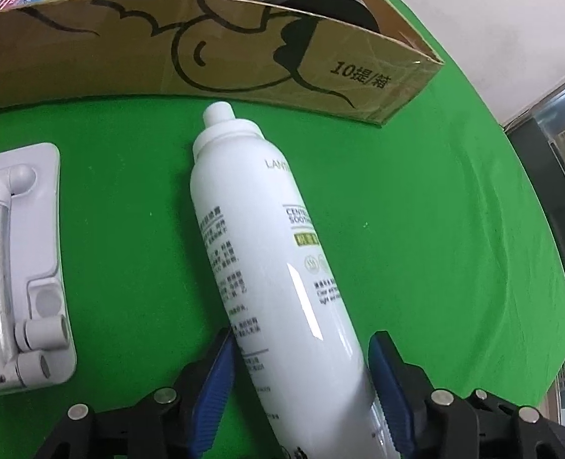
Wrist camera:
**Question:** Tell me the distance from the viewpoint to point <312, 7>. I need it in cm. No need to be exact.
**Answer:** Around 14 centimetres.

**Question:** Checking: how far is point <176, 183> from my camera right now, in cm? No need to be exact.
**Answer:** Around 15 centimetres.

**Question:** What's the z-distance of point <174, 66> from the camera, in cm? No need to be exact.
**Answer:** Around 15 centimetres.

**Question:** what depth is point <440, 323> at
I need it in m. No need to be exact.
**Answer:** Around 0.19 metres.

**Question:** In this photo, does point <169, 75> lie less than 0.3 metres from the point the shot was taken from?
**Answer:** Yes.

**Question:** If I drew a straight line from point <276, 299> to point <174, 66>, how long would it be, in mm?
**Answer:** Around 135 millimetres.

